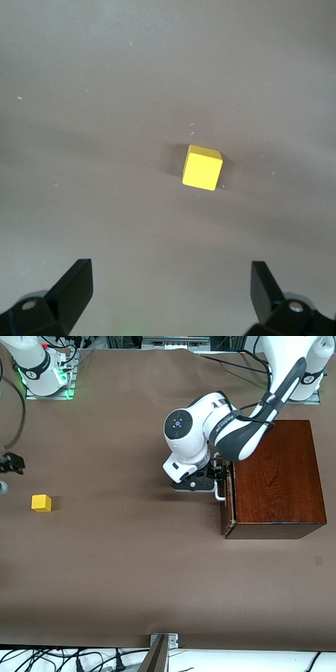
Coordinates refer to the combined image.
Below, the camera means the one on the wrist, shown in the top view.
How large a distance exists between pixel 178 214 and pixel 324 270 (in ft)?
0.968

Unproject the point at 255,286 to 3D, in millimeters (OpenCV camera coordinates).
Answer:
(45, 62, 137)

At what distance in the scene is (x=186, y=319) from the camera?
0.548 m

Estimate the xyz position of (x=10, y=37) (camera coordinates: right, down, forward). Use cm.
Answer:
(-22.3, -18.5, 40.3)

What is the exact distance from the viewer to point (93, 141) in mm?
441

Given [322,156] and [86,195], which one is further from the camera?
[86,195]

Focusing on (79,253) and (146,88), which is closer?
(146,88)

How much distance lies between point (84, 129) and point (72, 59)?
10.3 cm

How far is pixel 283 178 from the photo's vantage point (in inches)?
16.89

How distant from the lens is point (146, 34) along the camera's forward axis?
0.382 m

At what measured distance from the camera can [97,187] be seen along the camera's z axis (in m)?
0.467

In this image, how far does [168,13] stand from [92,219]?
13.86 inches

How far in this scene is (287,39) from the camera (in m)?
0.363

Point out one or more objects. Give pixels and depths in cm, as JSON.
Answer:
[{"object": "yellow block", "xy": [202, 168], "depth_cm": 38.6}]

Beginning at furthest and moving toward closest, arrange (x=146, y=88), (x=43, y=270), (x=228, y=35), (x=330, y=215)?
(x=43, y=270) → (x=330, y=215) → (x=146, y=88) → (x=228, y=35)

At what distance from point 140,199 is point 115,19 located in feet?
0.903

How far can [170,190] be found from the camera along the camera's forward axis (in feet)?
1.497

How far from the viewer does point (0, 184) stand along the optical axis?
1.585 ft
